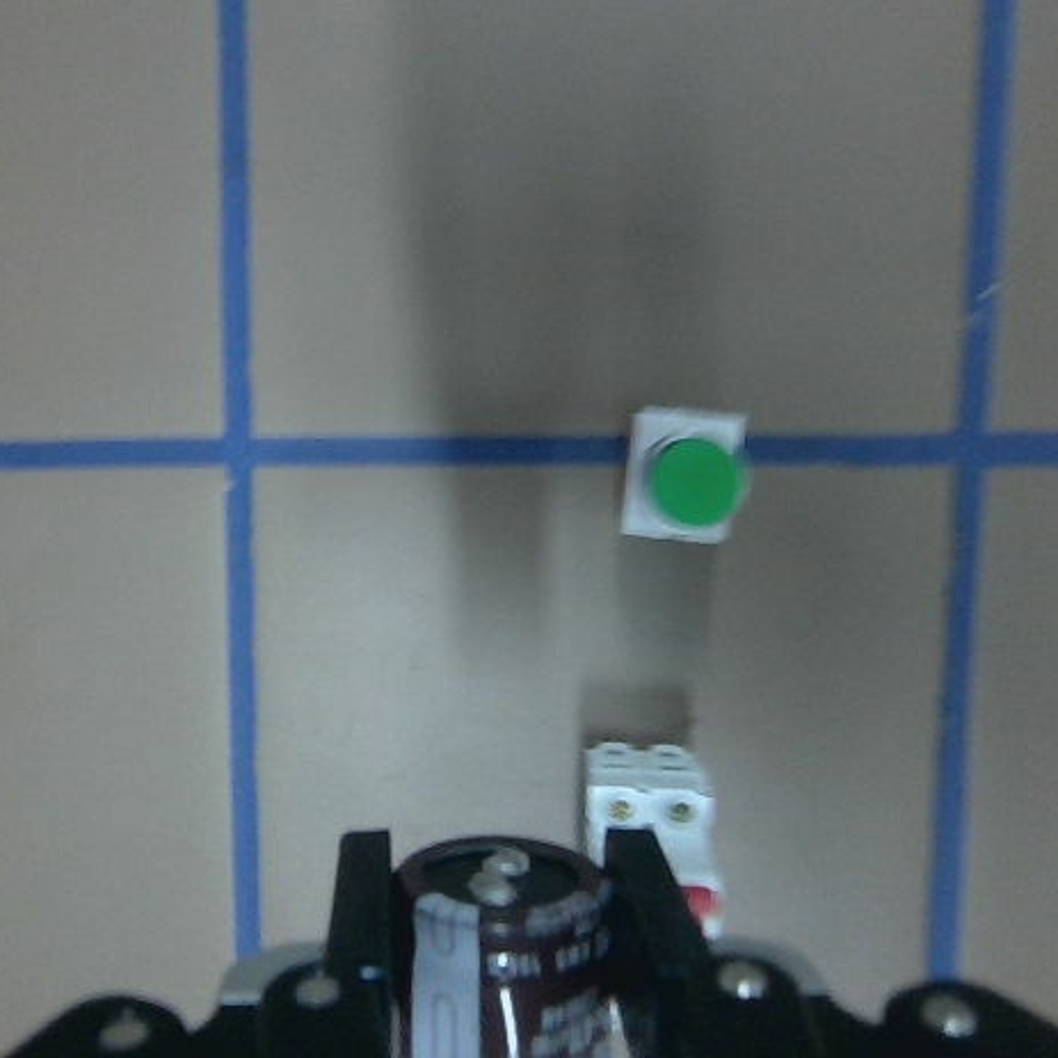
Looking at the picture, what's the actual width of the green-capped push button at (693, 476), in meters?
Around 0.028 meters
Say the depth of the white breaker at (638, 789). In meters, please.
Around 0.317 meters
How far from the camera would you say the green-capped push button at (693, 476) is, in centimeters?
Around 30.5 centimeters
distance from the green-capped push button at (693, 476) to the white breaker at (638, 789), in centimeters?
Around 9.5 centimeters
